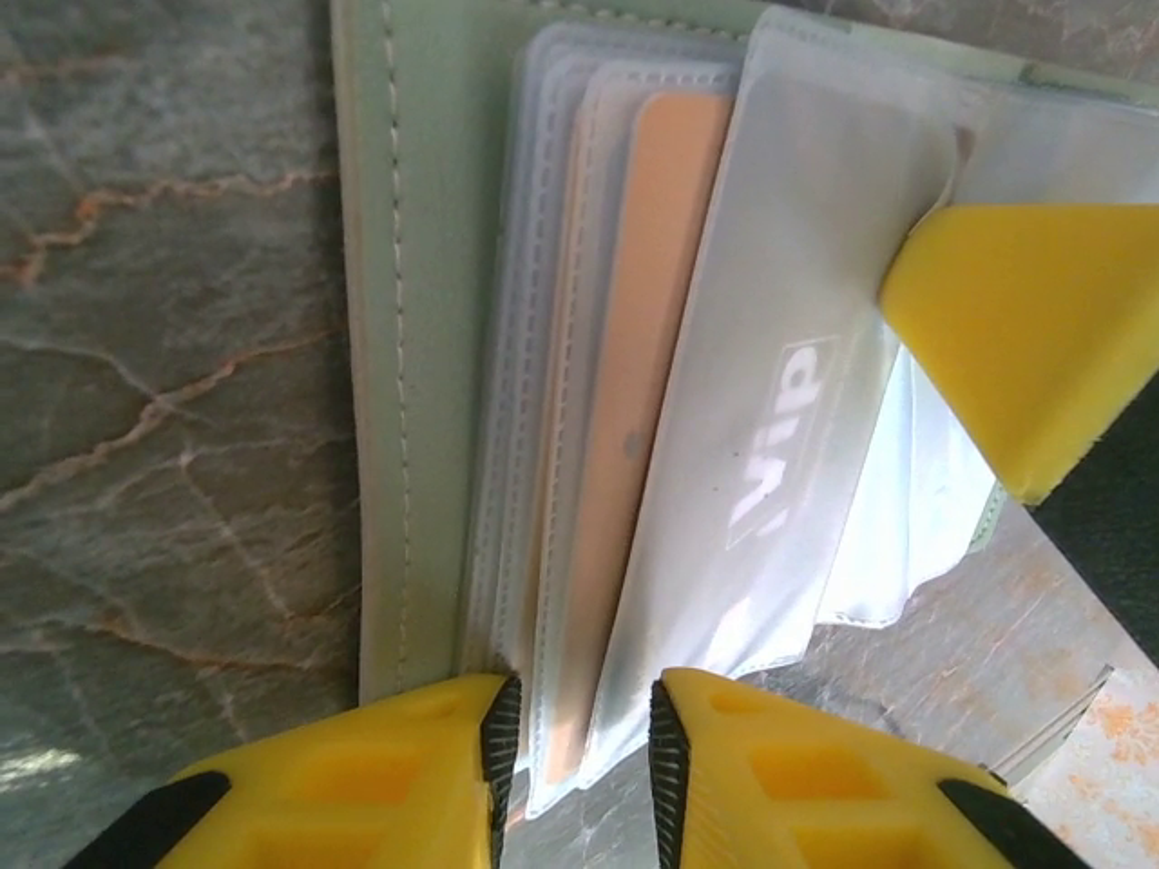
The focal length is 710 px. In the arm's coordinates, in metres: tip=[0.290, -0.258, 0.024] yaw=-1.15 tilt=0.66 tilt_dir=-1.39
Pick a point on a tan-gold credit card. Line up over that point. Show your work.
Tan-gold credit card: at (643, 326)
Going straight down, the gripper lands at: (566, 684)
Gap right in the picture ≈ 0.012 m
Gap up in the picture ≈ 0.048 m
Picture right, in the arm's axes = (cos(yaw), sin(yaw)) = (cos(-1.15), sin(-1.15)) = (0.408, -0.913)
Picture up, in the arm's axes = (-sin(yaw), cos(yaw)) = (0.913, 0.408)
Move = gap right × picture right + gap up × picture up = 0.012 × (0.408, -0.913) + 0.048 × (0.913, 0.408) = (0.049, 0.009) m
Goal = tip + move = (0.290, -0.258) + (0.049, 0.009) = (0.339, -0.249) m
Distance to move = √(0.049² + 0.009²) = 0.050 m
Lined up before the move (within 0.02 m)? 0.050 ≥ 0.02, so no
